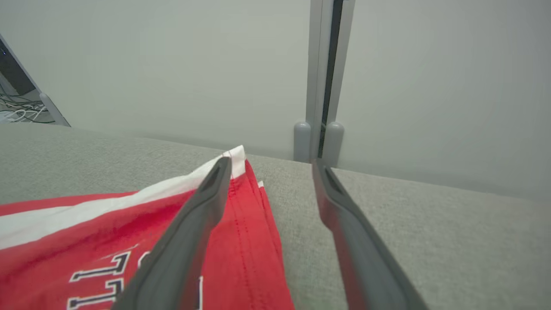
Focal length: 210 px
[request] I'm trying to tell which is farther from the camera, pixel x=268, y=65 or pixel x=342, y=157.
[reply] pixel x=342, y=157
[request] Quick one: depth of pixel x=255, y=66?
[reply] 16.5 inches
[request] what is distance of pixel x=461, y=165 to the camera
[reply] 16.5 inches
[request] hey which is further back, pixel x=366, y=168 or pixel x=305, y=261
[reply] pixel x=366, y=168
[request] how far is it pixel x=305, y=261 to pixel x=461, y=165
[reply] 18.2 inches
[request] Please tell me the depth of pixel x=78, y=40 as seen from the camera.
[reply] 20.4 inches
